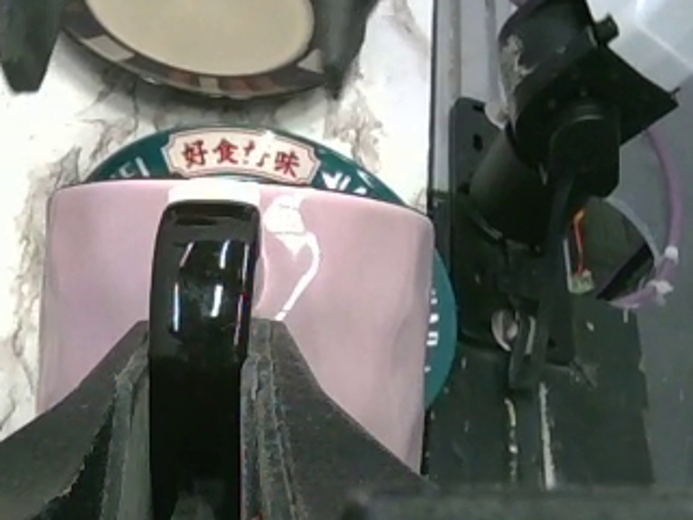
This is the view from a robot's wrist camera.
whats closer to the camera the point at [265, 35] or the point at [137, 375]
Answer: The point at [137, 375]
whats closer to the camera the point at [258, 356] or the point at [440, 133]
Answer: The point at [258, 356]
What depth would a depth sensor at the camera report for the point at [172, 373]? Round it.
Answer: 5 in
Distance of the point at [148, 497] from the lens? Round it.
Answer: 5 in
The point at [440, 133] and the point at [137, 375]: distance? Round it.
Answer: 19 in
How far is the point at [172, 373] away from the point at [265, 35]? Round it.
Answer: 19 in
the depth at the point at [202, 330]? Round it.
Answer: 5 in
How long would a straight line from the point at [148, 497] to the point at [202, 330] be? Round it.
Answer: 1 in
